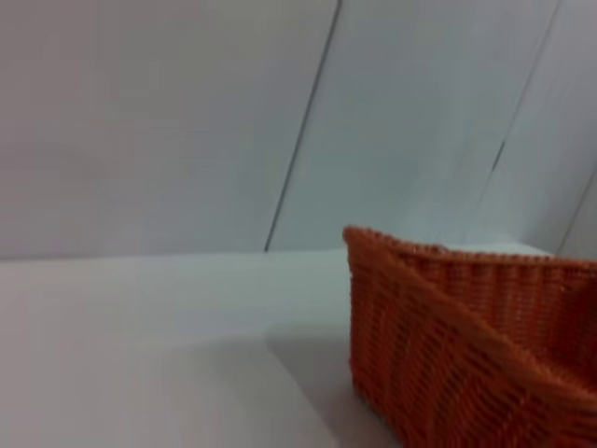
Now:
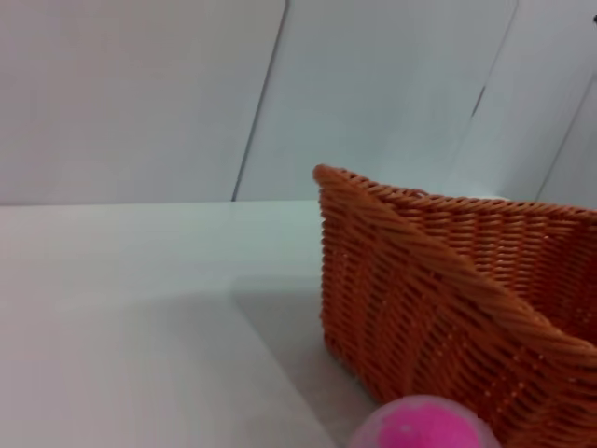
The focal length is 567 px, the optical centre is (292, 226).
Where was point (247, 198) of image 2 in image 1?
[279, 248]
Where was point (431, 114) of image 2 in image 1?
[452, 169]
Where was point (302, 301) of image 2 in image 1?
[332, 346]
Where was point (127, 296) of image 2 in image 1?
[174, 341]
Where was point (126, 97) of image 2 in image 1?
[174, 162]
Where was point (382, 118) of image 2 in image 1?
[405, 173]
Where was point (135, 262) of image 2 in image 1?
[180, 310]
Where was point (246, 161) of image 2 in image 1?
[279, 215]
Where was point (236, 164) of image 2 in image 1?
[270, 218]
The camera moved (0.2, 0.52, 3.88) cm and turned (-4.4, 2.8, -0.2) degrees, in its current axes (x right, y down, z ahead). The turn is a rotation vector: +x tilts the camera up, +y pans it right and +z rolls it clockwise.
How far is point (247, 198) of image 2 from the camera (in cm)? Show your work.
Same point in image 1: (279, 248)
Lens distortion: small
With the camera's turn undone = (279, 248) rotated by (4.4, -2.8, 0.2) degrees = (251, 204)
Disparity in y = 204 - 198 = 6 px, too small to triangulate
Estimated depth: about 53.0 cm
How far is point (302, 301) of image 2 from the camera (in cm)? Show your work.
Same point in image 1: (332, 346)
Lens distortion: small
With the camera's turn undone = (332, 346) rotated by (4.4, -2.8, 0.2) degrees = (304, 301)
Disparity in x = 304 - 302 = 2 px, too small to triangulate
Estimated depth: about 41.5 cm
